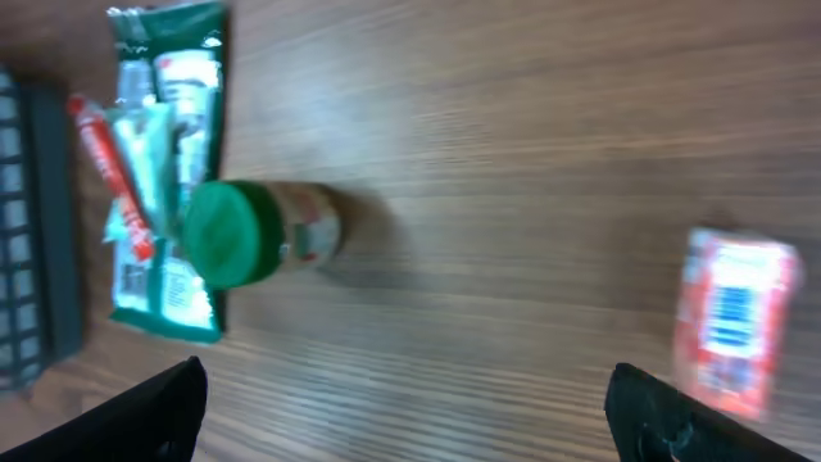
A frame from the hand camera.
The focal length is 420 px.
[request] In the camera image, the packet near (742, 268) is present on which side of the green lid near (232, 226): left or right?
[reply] Right.
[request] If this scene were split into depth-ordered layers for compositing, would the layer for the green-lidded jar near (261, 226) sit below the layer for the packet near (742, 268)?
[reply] Yes.
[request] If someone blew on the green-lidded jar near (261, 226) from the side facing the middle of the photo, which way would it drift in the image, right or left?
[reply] Left.
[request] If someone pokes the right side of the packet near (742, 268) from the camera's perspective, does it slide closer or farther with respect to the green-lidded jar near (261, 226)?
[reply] Closer.
